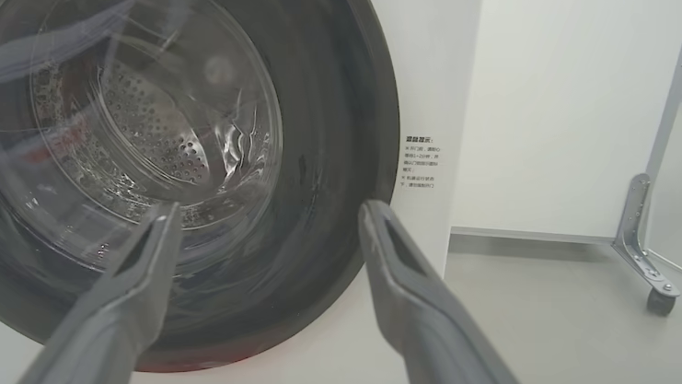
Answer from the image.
I want to know how far point (383, 182) is from the camera. Give it in m.
0.391
How far from the camera would you say point (237, 321) is, in m?
0.435
If I'm looking through this camera, how far away is point (206, 75), in m?
0.401
Check if point (571, 217) is closer to camera than point (169, 25).
no
Tell me the distance from the viewpoint to point (27, 160). Give it in m.
0.419
